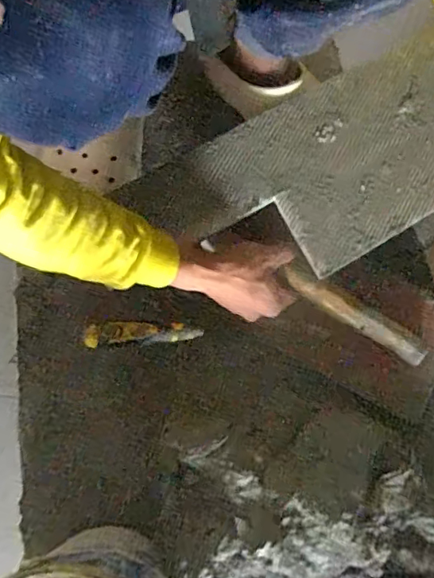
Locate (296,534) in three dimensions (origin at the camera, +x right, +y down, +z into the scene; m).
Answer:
(0.075, 0.223, 0.498)

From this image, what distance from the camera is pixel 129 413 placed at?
0.597 m

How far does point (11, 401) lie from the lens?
2.628ft

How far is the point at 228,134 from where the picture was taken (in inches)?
20.93

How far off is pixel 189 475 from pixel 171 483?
0.021 metres

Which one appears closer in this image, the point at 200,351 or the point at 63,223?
the point at 63,223

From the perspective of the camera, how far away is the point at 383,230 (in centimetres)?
54.7

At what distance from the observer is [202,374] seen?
0.585 metres

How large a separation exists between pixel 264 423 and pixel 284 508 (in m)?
0.080

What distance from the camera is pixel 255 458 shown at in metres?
0.523

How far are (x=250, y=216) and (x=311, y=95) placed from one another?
0.511 ft

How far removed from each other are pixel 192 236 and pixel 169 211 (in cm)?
3.5

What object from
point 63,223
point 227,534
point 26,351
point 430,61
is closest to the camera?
point 63,223

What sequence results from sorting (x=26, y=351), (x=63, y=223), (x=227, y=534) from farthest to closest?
(x=26, y=351) > (x=227, y=534) > (x=63, y=223)

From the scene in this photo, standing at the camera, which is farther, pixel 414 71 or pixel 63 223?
pixel 414 71

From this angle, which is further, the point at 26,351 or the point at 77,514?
the point at 26,351

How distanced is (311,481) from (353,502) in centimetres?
4.6

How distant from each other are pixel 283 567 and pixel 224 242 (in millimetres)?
309

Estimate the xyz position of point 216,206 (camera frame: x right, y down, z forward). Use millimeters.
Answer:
(0, -88, 529)

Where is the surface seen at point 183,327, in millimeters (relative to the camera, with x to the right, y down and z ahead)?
(-36, 40, 570)

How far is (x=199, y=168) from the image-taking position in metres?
0.524

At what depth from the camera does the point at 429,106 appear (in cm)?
55.5

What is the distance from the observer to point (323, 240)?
542mm
